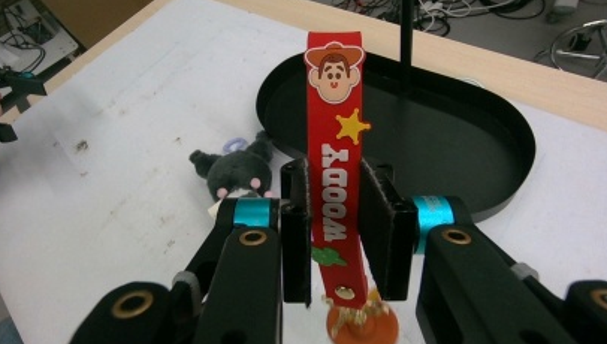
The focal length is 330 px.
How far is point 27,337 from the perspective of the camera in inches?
12.64

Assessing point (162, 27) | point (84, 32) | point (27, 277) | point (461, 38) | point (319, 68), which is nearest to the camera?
point (319, 68)

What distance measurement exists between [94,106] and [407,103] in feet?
1.522

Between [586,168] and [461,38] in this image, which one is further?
[461,38]

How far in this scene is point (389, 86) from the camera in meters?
0.392

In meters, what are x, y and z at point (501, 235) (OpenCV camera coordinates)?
(0.172, 0.055, 0.282)

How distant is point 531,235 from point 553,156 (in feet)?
0.290

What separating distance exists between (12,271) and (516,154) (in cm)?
56.0

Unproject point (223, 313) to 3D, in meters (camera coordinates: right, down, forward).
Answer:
(-0.012, 0.022, 0.049)

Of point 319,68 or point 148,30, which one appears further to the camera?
point 148,30

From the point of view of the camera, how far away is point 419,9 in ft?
4.618

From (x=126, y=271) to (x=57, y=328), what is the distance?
0.082 m

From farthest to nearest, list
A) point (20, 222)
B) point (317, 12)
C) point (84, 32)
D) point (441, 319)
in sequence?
point (84, 32) > point (317, 12) > point (20, 222) > point (441, 319)

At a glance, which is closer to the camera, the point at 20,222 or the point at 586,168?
the point at 586,168

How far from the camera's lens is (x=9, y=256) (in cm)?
38.2

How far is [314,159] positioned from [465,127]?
0.301 m

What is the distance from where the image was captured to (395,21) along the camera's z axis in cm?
138.0

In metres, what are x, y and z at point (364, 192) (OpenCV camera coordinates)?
(0.017, 0.006, 0.094)

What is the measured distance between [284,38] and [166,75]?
193 millimetres

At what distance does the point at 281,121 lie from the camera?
39.8 centimetres

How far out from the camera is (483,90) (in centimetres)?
32.9

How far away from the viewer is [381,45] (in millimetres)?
444

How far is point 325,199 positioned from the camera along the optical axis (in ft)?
0.330
